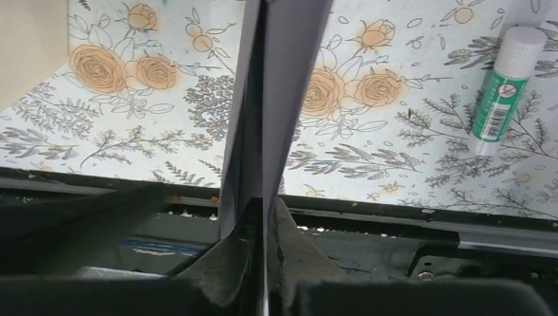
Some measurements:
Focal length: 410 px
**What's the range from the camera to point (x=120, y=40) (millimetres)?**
Around 258 mm.

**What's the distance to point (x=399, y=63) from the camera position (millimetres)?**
Around 250 mm.

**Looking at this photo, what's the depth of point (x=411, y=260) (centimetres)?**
Around 39.7 cm.

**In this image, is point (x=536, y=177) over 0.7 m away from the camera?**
No.

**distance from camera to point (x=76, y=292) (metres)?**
Around 0.033 m.

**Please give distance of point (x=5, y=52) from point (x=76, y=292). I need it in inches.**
Around 8.6 in.

